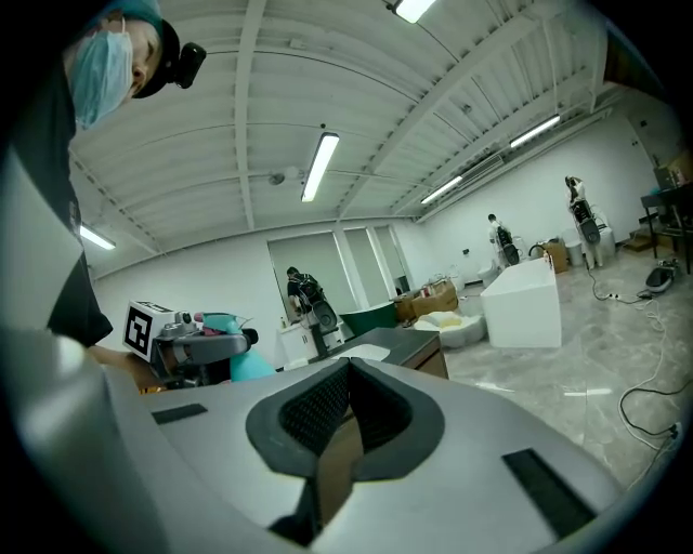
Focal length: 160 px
Of the surface at [332, 170] and the surface at [366, 292], the camera is farther from the surface at [366, 292].
The straight-line distance between the surface at [237, 168] and the surface at [366, 292] is 3.41 meters.
As the crow flies, the surface at [290, 314] to the surface at [337, 167] is 2.74 meters.
From the viewpoint of this photo, the surface at [237, 168] is 1.60 meters away.
Along the camera's viewing axis, the surface at [288, 344] is 2.40 meters out.
The photo places the surface at [201, 256] at a depth of 2.45 meters.
Seen from the camera, the surface at [337, 167] lies at a depth of 2.29 meters.
The estimated distance from the surface at [288, 344] to the surface at [201, 256] is 2.31 meters.
